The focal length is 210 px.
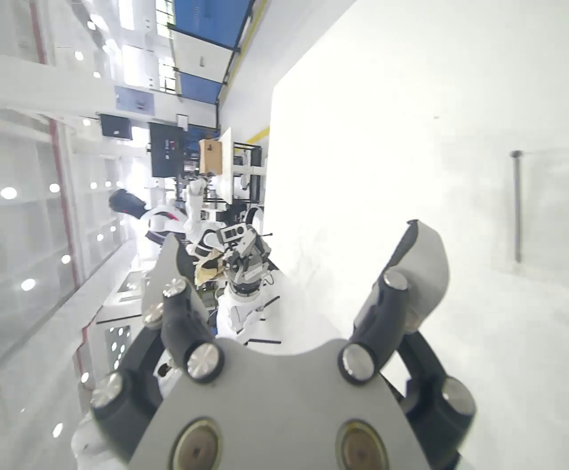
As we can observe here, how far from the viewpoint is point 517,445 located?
178 millimetres

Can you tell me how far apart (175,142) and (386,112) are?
4.049m

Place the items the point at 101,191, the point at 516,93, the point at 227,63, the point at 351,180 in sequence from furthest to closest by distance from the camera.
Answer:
the point at 101,191 > the point at 227,63 > the point at 351,180 > the point at 516,93

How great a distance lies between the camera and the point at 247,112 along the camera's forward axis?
120.34 inches

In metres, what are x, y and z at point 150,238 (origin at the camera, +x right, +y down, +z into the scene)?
(-1.143, 0.123, 1.654)

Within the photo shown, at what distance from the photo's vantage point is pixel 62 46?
138.57 inches

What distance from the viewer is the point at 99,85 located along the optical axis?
3.866 metres

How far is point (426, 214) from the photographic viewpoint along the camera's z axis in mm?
253

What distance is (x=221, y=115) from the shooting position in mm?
4806

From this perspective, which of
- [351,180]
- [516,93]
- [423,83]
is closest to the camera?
[516,93]

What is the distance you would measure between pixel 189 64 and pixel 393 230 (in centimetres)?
483.0

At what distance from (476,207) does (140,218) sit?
2.028 m

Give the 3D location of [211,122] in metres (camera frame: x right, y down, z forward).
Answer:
(-1.953, -2.565, 5.094)

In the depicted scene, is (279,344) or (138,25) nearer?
(279,344)

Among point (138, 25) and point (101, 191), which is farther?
point (101, 191)

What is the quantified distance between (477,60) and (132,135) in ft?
19.161

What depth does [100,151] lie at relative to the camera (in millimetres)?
4367

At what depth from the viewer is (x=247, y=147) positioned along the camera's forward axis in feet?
8.169

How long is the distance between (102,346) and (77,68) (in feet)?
19.208

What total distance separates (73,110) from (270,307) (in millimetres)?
5210

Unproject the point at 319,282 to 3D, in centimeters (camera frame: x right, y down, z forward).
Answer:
(7.2, 13.4, 46.1)

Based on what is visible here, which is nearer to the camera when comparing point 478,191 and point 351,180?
point 478,191

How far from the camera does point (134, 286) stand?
17.081 feet
